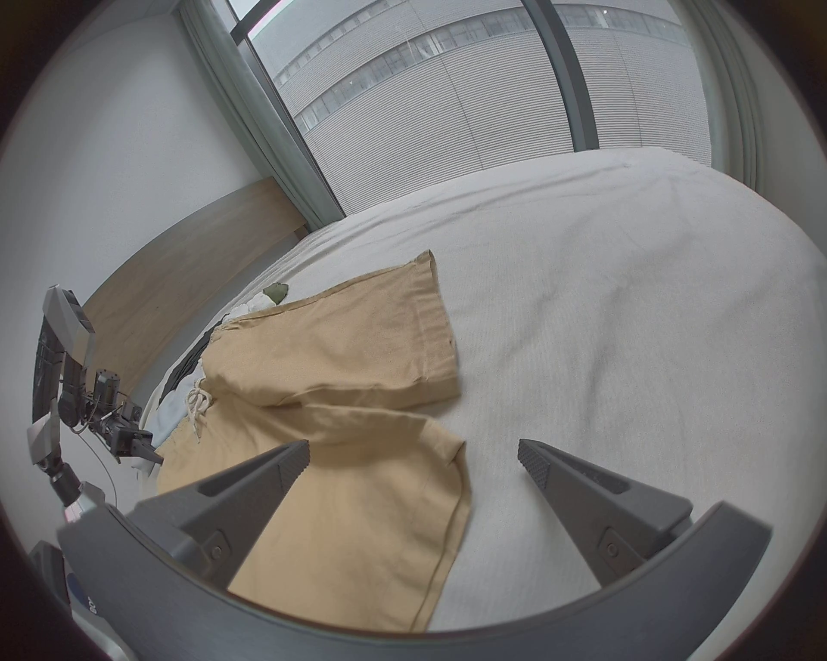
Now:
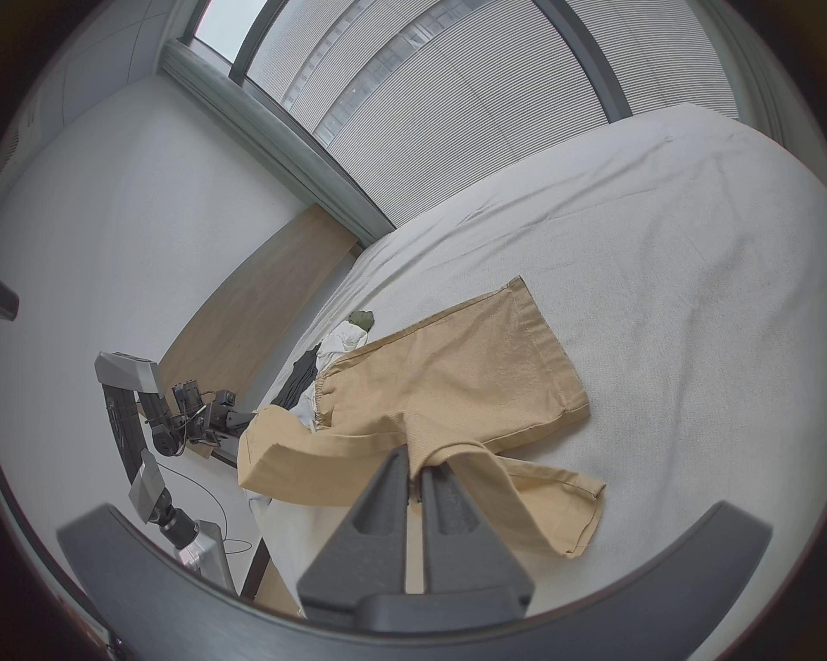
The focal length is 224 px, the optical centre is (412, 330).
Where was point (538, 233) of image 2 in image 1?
[464, 221]
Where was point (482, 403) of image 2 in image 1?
[340, 369]
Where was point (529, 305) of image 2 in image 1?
[423, 274]
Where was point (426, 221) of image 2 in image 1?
[372, 212]
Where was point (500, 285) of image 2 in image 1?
[408, 260]
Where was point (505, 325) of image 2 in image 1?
[394, 293]
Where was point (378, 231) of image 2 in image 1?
[328, 218]
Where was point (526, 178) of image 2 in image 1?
[475, 182]
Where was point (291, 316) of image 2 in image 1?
[217, 286]
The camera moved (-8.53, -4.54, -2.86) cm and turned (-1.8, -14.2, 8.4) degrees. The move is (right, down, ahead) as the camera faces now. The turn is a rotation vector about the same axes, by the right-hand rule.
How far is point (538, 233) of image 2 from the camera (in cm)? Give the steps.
Same point in image 1: (464, 221)
Lens distortion: too large to triangulate
Estimated depth ≈ 36.6 cm
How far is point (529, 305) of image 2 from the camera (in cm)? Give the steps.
Same point in image 1: (423, 274)
Lens distortion: too large to triangulate
Estimated depth ≈ 26.8 cm
